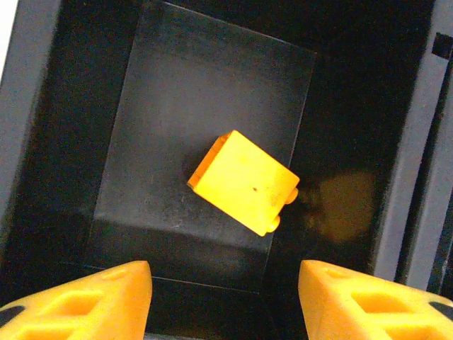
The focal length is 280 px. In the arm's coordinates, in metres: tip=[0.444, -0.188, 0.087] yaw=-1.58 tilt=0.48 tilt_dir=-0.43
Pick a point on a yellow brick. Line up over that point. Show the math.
Yellow brick: at (244, 183)
Where the gripper would land: (201, 233)
Offset right in the image ≈ 0.016 m
Offset up in the image ≈ 0.029 m
Image right, in the arm's axes = (cos(yaw), sin(yaw)) = (cos(-1.58), sin(-1.58)) = (-0.009, -1.000)
Image up, in the arm's axes = (-sin(yaw), cos(yaw)) = (1.000, -0.009)
Move = offset right × image right + offset up × image up = 0.016 × (-0.009, -1.000) + 0.029 × (1.000, -0.009) = (0.029, -0.016) m
Goal = tip + move = (0.444, -0.188) + (0.029, -0.016) = (0.473, -0.204) m
Length of the move = √(0.029² + (-0.016)²) = 0.033 m
Lined up already (within 0.02 m)? 0.033 ≥ 0.02, so no
